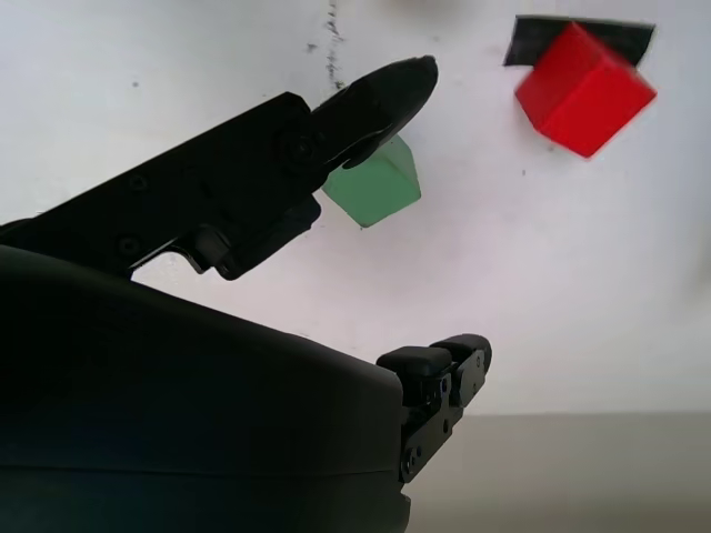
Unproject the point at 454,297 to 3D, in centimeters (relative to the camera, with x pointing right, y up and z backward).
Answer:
(9.4, -3.1, -45.6)

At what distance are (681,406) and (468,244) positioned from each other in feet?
2.082

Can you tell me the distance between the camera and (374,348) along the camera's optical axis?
20.98 inches

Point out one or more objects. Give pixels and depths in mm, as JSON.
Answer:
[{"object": "red block", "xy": [582, 88], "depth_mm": 232}, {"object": "green block", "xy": [376, 183], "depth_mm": 269}]

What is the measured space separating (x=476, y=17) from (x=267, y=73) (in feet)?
0.418

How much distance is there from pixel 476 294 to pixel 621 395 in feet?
1.386

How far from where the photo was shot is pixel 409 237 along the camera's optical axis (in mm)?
385

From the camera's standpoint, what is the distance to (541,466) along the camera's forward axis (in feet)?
2.367

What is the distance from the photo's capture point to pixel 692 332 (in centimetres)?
54.3

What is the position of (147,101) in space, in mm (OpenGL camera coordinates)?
(-140, 107, -278)

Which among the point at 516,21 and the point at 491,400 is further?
the point at 491,400

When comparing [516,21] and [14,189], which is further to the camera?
[14,189]

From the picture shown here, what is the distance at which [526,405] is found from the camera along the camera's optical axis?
0.707 metres

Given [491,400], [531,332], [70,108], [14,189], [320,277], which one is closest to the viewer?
[70,108]

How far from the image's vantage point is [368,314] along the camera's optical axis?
47.6cm

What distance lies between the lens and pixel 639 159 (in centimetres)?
33.1

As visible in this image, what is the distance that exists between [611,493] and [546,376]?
0.893 feet

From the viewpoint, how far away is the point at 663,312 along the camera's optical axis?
19.86 inches
